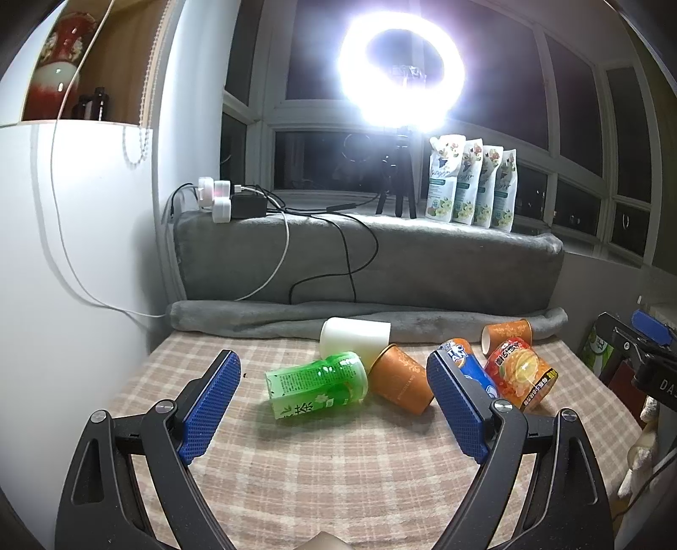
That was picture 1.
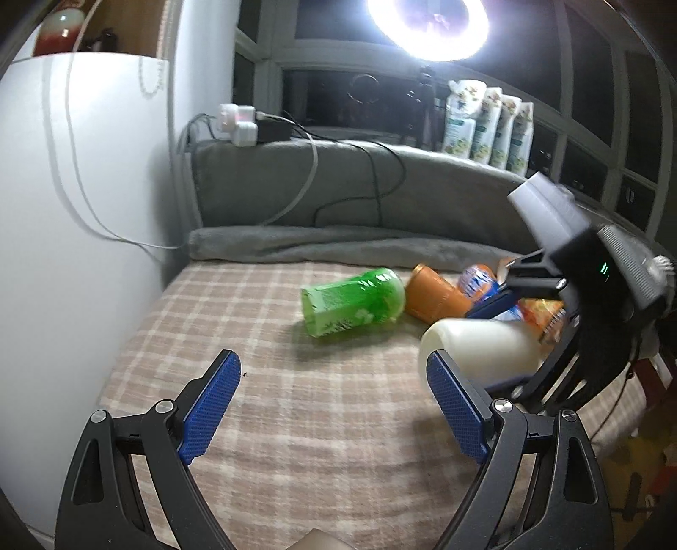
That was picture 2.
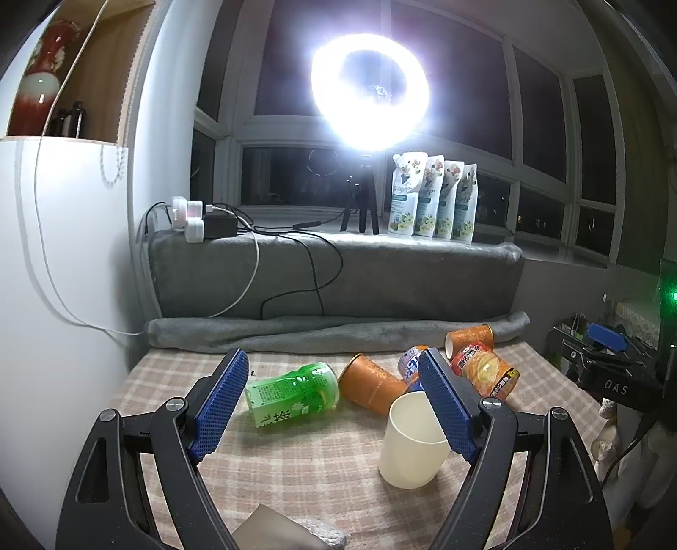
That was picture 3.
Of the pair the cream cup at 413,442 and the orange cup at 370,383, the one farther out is the orange cup.
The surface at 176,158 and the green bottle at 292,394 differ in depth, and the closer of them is the green bottle at 292,394.
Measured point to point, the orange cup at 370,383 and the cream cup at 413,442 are 13.3 cm apart.
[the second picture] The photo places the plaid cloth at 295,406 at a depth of 22.8 cm.
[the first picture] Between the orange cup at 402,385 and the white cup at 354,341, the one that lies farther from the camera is the white cup.
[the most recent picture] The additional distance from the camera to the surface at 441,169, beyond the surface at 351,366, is 26.2 cm.
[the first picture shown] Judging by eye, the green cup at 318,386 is 27.5 cm from the camera.
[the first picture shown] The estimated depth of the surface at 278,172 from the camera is 113.4 cm.
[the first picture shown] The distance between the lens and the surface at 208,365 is 35.6 cm.
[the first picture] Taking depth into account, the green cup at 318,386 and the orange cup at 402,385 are 9.8 cm apart.
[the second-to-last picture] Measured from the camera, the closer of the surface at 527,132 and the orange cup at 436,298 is the orange cup at 436,298.
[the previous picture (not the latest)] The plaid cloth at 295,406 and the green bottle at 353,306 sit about 12.3 cm from each other.
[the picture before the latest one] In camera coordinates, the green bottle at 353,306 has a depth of 28.6 cm.
